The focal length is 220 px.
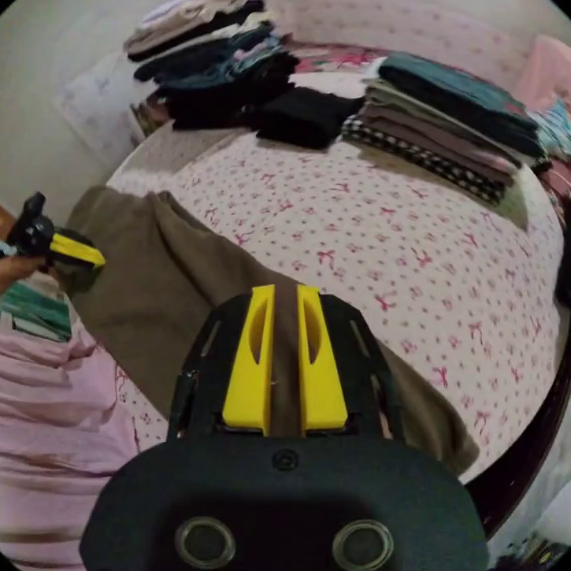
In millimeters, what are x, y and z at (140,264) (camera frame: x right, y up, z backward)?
(-277, 42, -367)

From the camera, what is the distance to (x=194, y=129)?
2.008 ft

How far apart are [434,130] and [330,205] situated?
27.8 cm

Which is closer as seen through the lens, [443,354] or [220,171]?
[443,354]

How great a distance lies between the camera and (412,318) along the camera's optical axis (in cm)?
27.3

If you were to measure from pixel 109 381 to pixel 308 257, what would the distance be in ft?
1.348

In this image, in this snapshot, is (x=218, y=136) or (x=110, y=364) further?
(x=218, y=136)

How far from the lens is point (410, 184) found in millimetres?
369

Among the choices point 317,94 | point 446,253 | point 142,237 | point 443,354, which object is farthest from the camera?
point 317,94

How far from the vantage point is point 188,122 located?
589 millimetres

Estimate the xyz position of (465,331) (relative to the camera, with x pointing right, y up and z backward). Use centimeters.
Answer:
(26.0, -6.5, -24.9)

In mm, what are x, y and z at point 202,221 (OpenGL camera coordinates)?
(-164, 126, -406)

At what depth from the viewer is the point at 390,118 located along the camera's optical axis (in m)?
0.351

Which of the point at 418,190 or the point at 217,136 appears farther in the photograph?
the point at 217,136

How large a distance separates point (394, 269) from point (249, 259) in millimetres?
217

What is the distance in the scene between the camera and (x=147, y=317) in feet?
1.042

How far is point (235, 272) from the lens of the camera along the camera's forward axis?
31.9 centimetres

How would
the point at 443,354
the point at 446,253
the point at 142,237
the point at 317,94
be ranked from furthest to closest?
1. the point at 317,94
2. the point at 142,237
3. the point at 446,253
4. the point at 443,354

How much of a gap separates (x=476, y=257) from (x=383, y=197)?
7.76 inches

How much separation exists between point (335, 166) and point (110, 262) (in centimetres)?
52.3

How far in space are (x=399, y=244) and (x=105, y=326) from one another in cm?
53.6

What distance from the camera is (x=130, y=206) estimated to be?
44.2cm

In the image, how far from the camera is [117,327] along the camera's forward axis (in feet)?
1.048
